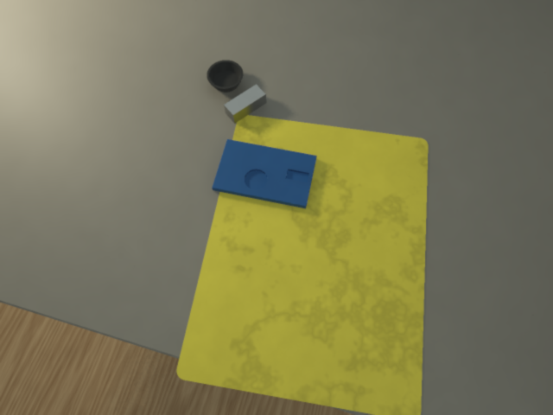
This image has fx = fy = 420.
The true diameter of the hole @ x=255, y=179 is 0.03 metres.
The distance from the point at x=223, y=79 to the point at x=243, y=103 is 0.07 metres.
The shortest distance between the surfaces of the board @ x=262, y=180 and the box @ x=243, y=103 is 0.03 metres.
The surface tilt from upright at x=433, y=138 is 90°.
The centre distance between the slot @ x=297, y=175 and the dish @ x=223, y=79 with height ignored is 0.20 metres.
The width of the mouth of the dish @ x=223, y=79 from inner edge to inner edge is 0.05 metres.
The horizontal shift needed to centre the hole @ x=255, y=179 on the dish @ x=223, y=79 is 0.18 metres.
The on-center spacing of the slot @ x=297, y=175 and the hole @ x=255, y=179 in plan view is 0.06 metres.
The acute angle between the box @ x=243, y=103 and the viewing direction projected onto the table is 53°.
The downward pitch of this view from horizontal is 66°.
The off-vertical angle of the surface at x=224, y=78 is 90°.
